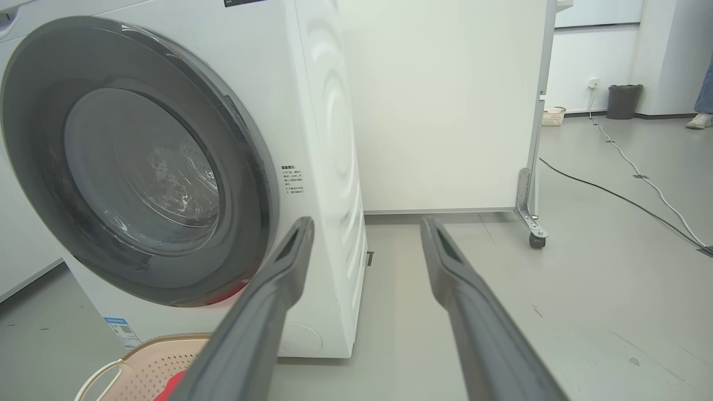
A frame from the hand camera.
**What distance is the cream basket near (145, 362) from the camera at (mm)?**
The cream basket near (145, 362) sits 522mm from the camera.

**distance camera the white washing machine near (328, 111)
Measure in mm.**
From where the picture was taken, the white washing machine near (328, 111) is about 487mm away.

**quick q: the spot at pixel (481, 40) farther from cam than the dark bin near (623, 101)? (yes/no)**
no

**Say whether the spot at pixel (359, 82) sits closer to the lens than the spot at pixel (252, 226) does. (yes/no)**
no

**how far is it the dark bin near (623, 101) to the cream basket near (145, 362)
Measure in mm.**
The distance from the dark bin near (623, 101) to the cream basket near (145, 362) is 3315mm.

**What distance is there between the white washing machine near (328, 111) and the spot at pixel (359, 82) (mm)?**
Measured point to point, the white washing machine near (328, 111) and the spot at pixel (359, 82) are 431mm apart.

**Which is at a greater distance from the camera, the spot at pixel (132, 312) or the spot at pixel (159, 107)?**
Checking the spot at pixel (132, 312) against the spot at pixel (159, 107), the farther from the camera turns out to be the spot at pixel (132, 312).

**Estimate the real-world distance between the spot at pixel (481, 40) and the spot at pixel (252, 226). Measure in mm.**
Going straight from the spot at pixel (481, 40) to the spot at pixel (252, 226) covers 785mm.

